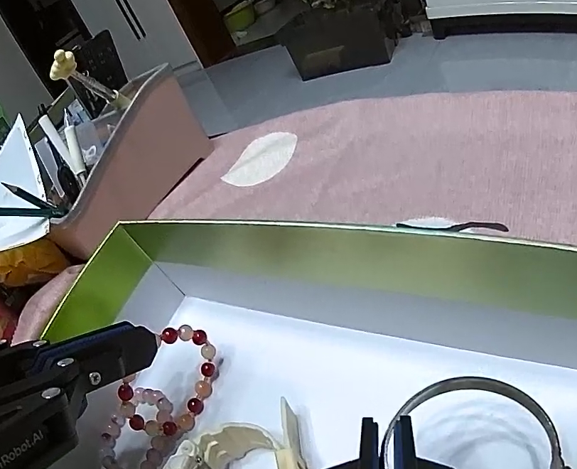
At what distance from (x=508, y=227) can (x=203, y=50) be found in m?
2.620

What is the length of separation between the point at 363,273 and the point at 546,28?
5.293 ft

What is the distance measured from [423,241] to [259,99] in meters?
1.718

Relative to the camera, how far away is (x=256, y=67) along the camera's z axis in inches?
83.56

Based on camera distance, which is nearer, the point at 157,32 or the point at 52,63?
the point at 52,63

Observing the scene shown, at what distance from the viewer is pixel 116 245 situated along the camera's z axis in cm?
24.0

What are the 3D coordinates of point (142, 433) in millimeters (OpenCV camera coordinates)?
(-88, 106, 221)

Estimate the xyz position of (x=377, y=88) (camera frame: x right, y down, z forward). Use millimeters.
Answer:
(275, -499, 1399)

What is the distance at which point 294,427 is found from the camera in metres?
0.175

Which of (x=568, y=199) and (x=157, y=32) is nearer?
(x=568, y=199)

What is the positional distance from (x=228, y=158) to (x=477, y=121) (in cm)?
22.0

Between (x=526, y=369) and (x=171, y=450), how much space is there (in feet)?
0.587

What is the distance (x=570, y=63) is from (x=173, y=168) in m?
1.297

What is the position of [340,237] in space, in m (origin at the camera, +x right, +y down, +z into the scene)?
(0.018, 0.001, 0.155)

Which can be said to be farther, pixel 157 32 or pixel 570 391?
pixel 157 32

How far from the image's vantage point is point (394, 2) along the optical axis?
5.028 feet

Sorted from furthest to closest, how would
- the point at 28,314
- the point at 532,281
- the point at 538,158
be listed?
the point at 28,314
the point at 538,158
the point at 532,281

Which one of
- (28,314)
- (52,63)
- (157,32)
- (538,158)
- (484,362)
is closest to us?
(484,362)

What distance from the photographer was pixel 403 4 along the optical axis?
1586 millimetres

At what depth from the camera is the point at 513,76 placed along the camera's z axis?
116.2cm

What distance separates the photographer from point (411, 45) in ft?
5.140

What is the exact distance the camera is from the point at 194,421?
21.1cm

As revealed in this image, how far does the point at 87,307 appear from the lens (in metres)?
0.226
